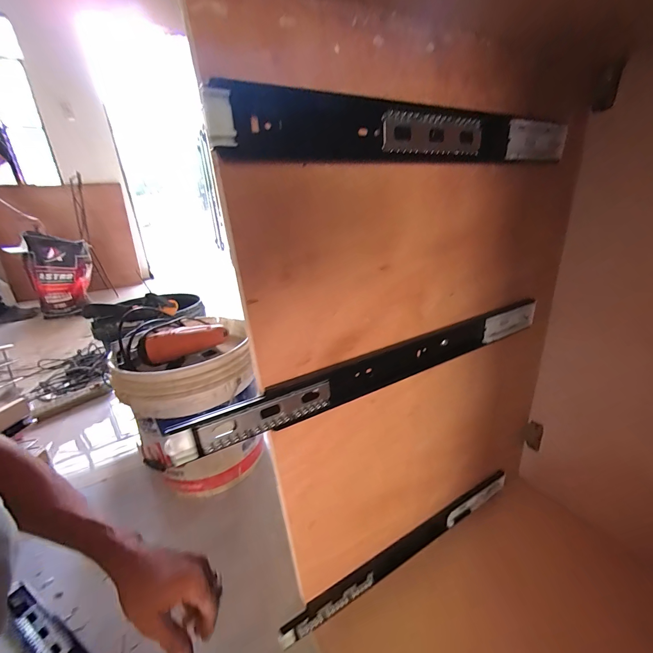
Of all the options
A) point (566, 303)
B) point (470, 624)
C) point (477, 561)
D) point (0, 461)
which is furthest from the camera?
point (566, 303)

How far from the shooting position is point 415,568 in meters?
0.495

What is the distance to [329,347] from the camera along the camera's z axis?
294 mm

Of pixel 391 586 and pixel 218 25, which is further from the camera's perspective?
pixel 391 586

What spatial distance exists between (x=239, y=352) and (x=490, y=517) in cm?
54.2

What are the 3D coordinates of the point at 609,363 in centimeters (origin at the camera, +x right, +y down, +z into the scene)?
(47.6, 6.2, 51.9)

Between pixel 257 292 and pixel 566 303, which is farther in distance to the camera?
pixel 566 303

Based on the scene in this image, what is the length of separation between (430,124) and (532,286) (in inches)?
11.11

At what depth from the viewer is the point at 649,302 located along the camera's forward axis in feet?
1.588

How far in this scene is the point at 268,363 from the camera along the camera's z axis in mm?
268

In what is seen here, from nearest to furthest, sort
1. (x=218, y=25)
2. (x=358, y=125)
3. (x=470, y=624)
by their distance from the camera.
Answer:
(x=218, y=25) < (x=358, y=125) < (x=470, y=624)

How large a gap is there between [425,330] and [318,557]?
12.19 inches

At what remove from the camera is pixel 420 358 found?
0.361 m

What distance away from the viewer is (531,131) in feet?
1.081

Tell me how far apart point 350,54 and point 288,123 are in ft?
0.242

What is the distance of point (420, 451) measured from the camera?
426 millimetres

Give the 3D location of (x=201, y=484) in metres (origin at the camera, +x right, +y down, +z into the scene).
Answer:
(-0.268, 0.339, 0.661)

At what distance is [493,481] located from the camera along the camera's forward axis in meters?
0.547

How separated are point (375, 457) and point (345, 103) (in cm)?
36.3

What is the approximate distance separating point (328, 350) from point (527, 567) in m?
0.479

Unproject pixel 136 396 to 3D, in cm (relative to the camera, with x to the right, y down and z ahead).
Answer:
(-34.4, 12.6, 55.7)

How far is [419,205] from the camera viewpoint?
11.43 inches

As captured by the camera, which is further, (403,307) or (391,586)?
(391,586)
